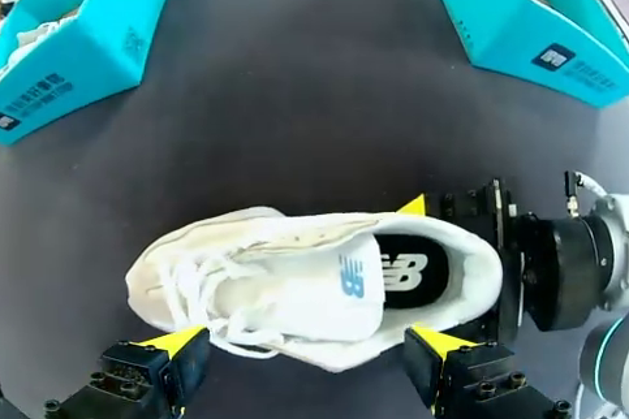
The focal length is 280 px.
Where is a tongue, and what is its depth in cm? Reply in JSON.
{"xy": [315, 294], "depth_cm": 15.7}
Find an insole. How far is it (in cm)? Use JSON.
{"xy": [417, 266], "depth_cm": 20.7}
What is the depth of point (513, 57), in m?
0.22
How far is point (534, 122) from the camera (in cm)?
25.5
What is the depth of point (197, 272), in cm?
16.5
